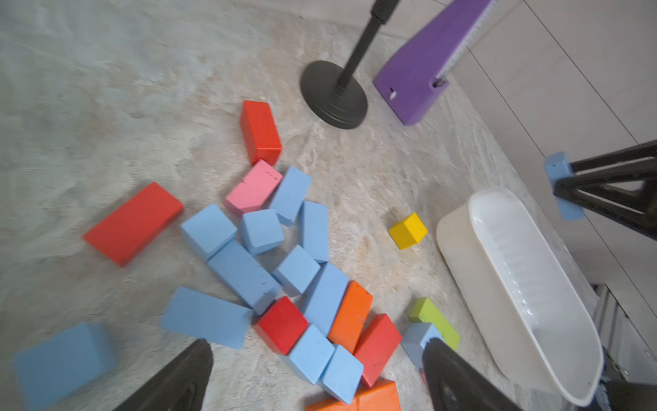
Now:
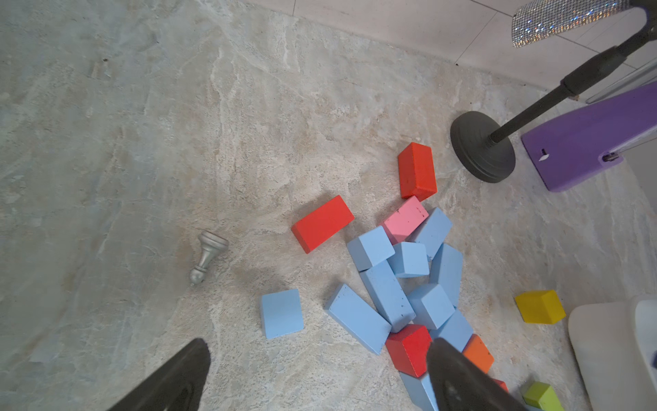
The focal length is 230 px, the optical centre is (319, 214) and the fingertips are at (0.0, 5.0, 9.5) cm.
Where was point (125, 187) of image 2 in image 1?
out of view
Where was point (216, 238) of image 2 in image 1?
out of view
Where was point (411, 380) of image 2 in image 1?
[284, 357]
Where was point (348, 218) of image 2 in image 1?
[174, 206]
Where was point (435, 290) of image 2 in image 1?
[294, 253]
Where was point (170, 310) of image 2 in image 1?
out of view
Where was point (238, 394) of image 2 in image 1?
out of view
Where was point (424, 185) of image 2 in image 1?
[266, 144]
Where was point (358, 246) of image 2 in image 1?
[186, 235]
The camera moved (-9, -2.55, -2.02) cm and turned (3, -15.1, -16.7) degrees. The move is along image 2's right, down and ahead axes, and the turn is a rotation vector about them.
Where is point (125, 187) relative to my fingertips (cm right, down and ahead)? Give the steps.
Same point in image 1: out of view, so can't triangulate
Estimated depth ≈ 19.1 cm
Right of the camera = (x - centre x) * depth / focal length = (125 - 319) * 19.1 / 230 = -16.1 cm
Down from the camera = (y - centre y) * depth / focal length = (187 - 214) * 19.1 / 230 = -2.2 cm
From the fingertips = (right, down, depth) - fingertips = (-16.1, -2.2, 19.1) - (0.0, 5.0, 9.5) = (-16.1, -7.2, 9.6) cm
Would closing now pinch that exact spot? no
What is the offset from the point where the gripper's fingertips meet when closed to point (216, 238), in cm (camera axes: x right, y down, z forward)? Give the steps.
Same point in image 1: out of view, so can't triangulate
Estimated depth ≈ 18.1 cm
Right of the camera = (x - centre x) * depth / focal length = (216 - 319) * 18.1 / 230 = -8.1 cm
Down from the camera = (y - centre y) * depth / focal length = (238 - 214) * 18.1 / 230 = 1.9 cm
From the fingertips = (right, down, depth) - fingertips = (-8.1, 1.9, 18.1) - (0.0, 5.0, 9.5) = (-8.1, -3.1, 8.6) cm
Would closing now pinch that exact spot? no
